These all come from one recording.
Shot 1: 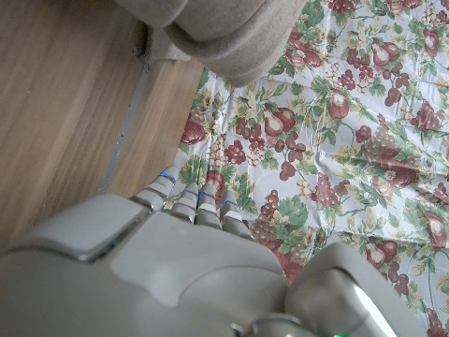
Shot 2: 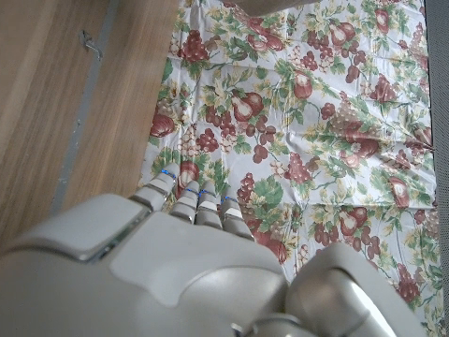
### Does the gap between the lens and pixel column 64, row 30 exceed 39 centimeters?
no

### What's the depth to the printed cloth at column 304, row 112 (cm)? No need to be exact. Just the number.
59

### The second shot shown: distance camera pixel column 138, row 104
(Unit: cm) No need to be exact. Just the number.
43

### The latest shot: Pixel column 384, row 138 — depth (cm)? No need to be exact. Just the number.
59

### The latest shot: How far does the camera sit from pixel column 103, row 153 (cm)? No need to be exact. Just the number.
33

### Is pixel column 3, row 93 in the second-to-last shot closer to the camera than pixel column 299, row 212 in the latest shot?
yes

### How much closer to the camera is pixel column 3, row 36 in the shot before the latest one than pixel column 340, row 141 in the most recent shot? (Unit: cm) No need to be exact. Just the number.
48

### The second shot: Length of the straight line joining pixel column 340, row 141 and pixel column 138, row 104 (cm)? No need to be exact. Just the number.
55

